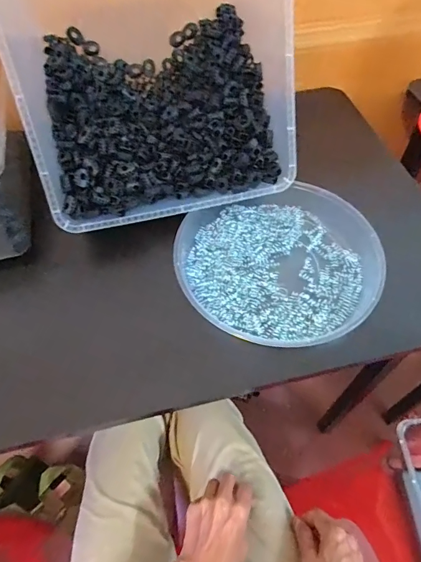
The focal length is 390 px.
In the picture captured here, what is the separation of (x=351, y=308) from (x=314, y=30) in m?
0.493

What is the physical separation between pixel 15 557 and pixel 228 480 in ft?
2.021

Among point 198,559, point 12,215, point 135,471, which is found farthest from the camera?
point 135,471

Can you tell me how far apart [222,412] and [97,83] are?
0.475m

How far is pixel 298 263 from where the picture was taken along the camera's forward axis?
1.549 ft

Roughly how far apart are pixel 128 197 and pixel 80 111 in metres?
0.119

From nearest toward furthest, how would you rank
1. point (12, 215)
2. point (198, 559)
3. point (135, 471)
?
point (198, 559) → point (12, 215) → point (135, 471)

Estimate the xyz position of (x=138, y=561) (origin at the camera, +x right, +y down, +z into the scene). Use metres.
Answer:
(-0.085, 0.333, 0.461)

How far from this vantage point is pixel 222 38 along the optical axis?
19.48 inches

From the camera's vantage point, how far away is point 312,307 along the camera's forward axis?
0.434 metres

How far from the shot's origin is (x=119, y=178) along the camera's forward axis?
48.4 centimetres

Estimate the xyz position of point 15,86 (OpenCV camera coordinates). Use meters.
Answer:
(-0.191, -0.190, 0.380)

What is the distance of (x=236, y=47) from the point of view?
1.602 ft

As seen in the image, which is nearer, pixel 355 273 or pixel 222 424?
pixel 355 273

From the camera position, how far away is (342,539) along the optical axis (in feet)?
1.407

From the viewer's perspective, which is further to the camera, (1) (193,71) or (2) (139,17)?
(2) (139,17)

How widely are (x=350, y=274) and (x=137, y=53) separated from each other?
0.457 meters

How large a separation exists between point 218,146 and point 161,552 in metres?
0.516

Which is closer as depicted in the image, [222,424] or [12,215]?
[12,215]

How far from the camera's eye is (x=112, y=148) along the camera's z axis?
1.582 feet

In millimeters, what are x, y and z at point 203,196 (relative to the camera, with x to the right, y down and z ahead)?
(-8, -107, 490)

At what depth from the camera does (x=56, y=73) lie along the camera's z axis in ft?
1.504

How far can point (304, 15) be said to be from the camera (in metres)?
0.622
